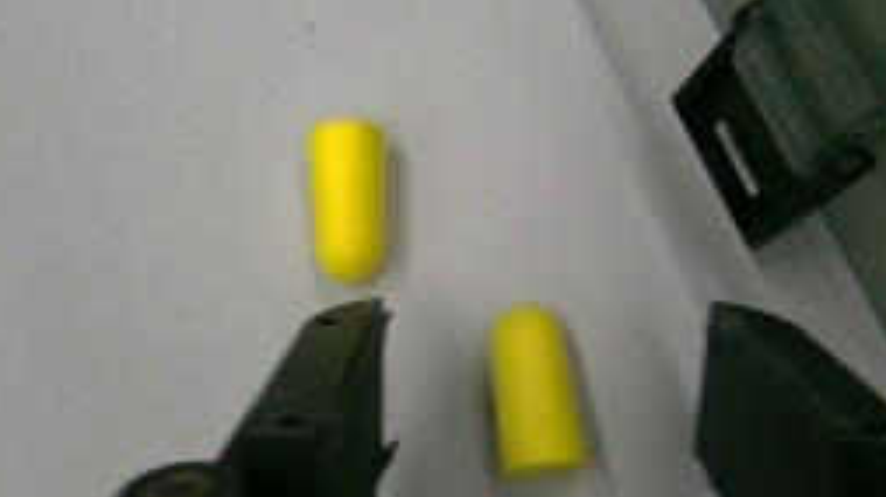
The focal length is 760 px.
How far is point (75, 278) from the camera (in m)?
0.126
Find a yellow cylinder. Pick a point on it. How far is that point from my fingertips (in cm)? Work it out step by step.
Where the fingertips would meet: at (528, 345), depth ≈ 11.2 cm
Yellow cylinder: at (537, 421), depth ≈ 10.4 cm
Ahead = object depth - fingertip depth = 10.4 - 11.2 = -0.8 cm
Right of the fingertips ≈ 0.1 cm
Down from the fingertips ≈ 1.0 cm
Distance = √(ahead² + right² + down²) = √((-0.8)² + 0.1² + 1.0²) = 1.3 cm
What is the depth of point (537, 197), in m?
0.124
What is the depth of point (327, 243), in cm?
11.5
